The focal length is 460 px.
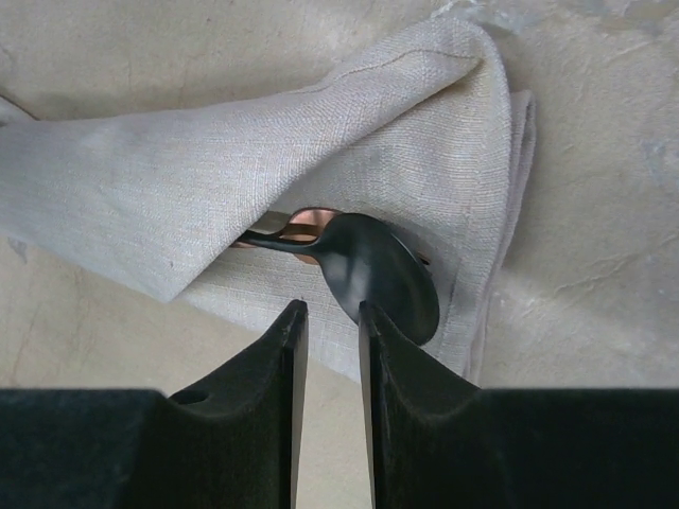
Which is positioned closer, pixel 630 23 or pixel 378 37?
pixel 630 23

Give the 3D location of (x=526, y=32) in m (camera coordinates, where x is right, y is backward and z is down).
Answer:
(0.055, -0.136, -0.066)

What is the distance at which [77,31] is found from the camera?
0.651 feet

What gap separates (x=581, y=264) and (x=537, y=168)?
37 millimetres

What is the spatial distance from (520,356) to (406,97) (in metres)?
0.108

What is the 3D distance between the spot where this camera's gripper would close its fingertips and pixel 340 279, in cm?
1.3

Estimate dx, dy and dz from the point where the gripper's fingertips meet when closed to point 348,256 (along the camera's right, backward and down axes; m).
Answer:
(0.005, -0.004, -0.017)

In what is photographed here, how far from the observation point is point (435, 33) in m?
0.133

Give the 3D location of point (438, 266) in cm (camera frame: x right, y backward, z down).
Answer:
(3.2, -14.7, 0.4)

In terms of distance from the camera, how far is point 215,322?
0.765 ft

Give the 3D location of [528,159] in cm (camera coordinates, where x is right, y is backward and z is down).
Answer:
(5.7, -14.0, -2.9)

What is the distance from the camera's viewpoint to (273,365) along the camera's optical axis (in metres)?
0.091

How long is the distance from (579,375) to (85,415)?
6.99 inches

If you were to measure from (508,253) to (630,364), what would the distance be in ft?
0.191

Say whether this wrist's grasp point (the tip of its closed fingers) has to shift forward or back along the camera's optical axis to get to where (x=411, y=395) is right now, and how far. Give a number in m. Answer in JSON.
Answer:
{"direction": "back", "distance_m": 0.075}

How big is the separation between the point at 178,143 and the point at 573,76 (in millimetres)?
128

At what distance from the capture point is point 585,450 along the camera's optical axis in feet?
0.102

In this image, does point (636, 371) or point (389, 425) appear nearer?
point (389, 425)

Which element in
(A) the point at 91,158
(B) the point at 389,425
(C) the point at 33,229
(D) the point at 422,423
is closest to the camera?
(D) the point at 422,423

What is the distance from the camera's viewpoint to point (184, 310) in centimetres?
23.9

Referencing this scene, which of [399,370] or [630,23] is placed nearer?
[399,370]

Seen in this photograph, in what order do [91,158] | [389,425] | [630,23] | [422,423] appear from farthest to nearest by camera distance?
[91,158], [630,23], [389,425], [422,423]

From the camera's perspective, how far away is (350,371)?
7.47 inches

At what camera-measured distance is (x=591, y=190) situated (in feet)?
0.478

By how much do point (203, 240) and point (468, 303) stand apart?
3.62 inches

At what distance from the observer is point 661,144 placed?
0.440 ft

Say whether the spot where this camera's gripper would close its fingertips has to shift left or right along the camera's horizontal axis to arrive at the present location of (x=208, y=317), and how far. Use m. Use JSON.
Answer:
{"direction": "left", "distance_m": 0.065}
